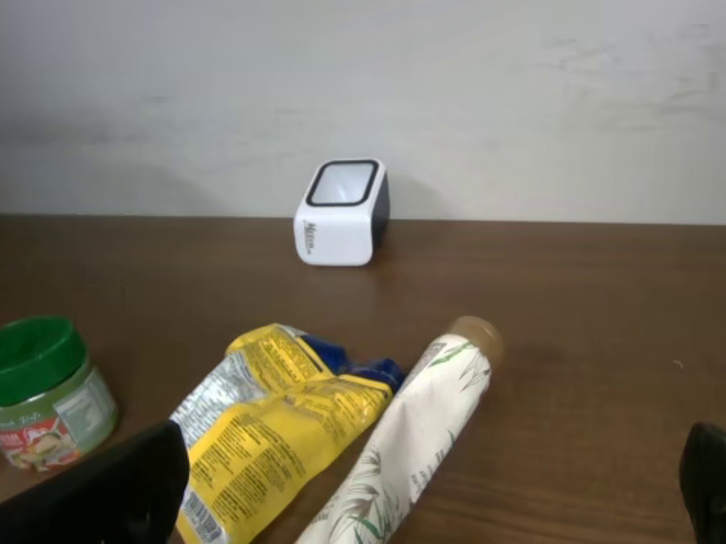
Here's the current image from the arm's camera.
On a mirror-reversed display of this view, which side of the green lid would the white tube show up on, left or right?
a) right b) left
b

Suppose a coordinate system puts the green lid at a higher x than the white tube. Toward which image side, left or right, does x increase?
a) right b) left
b

